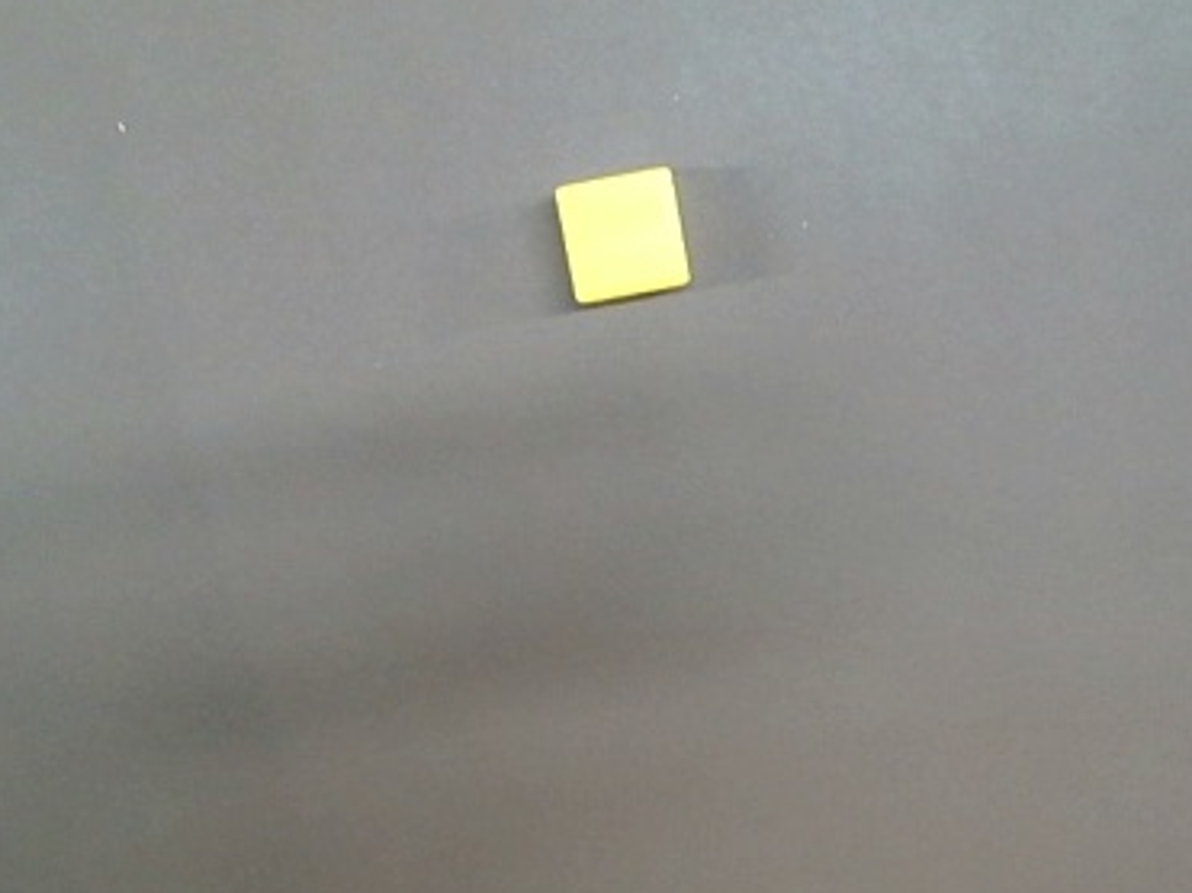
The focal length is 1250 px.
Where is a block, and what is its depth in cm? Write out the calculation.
Location: (624, 236)
Endpoints: (613, 178), (635, 298)
Size in pixels = sqrt((635 - 613)^2 + (298 - 178)^2) = 122 px
Physical size ≈ 5.1 cm
Depth = focal length * physical size / size in pixels = 1250 * 5.1 / 122 = 52.3 cm
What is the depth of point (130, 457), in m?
0.597
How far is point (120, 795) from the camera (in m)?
0.645
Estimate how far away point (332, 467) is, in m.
0.600
